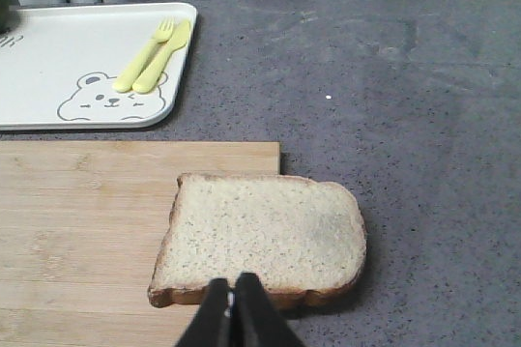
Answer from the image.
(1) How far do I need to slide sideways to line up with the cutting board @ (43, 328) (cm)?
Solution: Left by 12.4 cm
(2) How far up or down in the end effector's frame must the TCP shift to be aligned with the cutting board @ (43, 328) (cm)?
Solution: Down by 12.5 cm
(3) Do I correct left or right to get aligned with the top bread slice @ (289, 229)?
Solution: Right
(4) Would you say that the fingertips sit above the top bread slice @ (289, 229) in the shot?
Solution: No
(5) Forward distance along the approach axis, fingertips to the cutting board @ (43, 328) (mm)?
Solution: 157 mm
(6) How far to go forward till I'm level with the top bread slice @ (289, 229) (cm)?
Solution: 19.8 cm
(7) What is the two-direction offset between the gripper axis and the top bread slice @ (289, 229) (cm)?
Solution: Right by 3.7 cm and down by 7.5 cm
